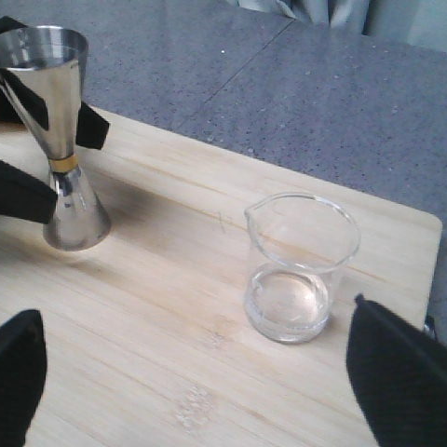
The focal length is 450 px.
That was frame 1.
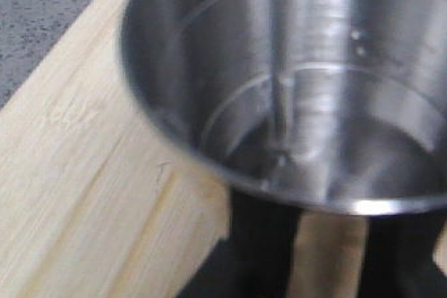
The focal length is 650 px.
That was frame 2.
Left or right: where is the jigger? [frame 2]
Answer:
right
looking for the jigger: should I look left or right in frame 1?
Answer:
left
